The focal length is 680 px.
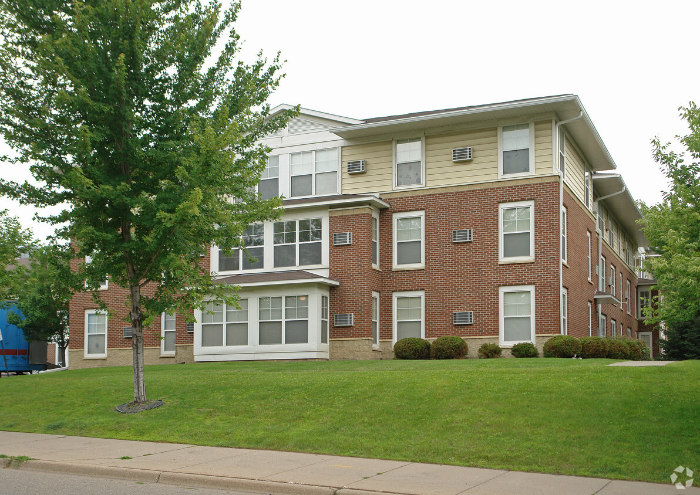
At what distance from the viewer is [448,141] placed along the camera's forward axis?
24.0 m

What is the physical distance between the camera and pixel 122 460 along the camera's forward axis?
32.5 ft

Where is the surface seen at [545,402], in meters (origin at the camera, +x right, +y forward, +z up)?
(3.31, 11.56, -2.63)

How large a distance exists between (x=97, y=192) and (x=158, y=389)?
17.6 ft

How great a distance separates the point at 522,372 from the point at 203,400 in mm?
6943

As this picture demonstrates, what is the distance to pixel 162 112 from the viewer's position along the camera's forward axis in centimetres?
1475

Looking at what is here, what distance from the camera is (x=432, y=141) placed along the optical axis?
2423cm

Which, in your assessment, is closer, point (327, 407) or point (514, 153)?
point (327, 407)

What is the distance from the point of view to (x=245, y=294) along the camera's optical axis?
2475 centimetres

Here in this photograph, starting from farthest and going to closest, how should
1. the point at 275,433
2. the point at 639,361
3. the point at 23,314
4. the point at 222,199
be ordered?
the point at 23,314 → the point at 639,361 → the point at 222,199 → the point at 275,433

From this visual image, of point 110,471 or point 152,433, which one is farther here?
point 152,433

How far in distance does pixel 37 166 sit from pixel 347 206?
39.3 ft

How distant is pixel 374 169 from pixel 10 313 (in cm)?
1722

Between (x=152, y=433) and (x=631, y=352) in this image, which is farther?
(x=631, y=352)

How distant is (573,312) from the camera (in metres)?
23.7

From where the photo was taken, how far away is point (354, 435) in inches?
434

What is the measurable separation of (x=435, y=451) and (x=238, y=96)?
9.21 meters

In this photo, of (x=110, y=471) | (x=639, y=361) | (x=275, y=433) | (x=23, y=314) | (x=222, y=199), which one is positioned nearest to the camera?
(x=110, y=471)

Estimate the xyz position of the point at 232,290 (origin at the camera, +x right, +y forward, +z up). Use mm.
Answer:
(-2633, 15344, -957)

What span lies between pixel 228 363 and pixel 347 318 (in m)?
4.40

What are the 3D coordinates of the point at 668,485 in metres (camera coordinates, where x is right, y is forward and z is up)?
(3.69, 7.90, -2.76)

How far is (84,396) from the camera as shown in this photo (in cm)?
1641

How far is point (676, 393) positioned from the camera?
11.7 meters
